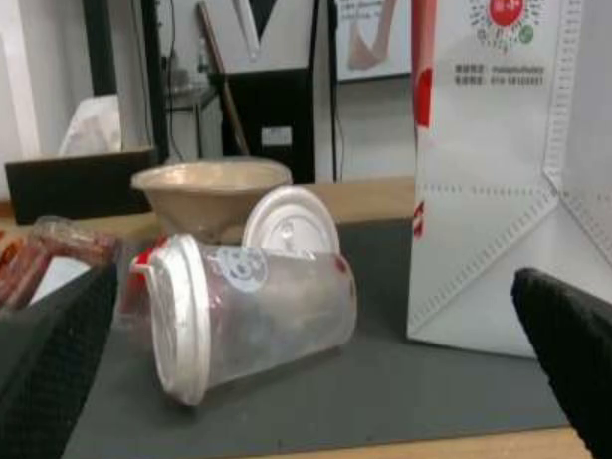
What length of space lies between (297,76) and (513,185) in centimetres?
255.1

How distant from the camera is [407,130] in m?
2.998

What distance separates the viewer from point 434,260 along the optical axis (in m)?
0.354

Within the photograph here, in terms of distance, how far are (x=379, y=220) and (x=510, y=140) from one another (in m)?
0.317

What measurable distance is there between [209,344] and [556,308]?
0.211 m

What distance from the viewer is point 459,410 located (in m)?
0.299

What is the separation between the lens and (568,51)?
31.3 cm

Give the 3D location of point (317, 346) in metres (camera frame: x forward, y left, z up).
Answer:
(0.347, -0.007, -0.064)

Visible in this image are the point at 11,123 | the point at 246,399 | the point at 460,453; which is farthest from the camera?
the point at 11,123

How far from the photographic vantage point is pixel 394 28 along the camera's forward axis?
101.92 inches

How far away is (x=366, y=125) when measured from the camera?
9.770 feet

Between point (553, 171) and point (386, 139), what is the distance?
8.957ft

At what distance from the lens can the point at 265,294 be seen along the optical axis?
31.3cm

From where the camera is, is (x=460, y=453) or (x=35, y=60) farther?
(x=35, y=60)

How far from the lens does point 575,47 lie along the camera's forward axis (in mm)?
311

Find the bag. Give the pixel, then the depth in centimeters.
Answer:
[579, 115], 31.7 centimeters

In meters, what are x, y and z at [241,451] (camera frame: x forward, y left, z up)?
(0.276, 0.038, -0.098)

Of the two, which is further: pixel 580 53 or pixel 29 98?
pixel 29 98
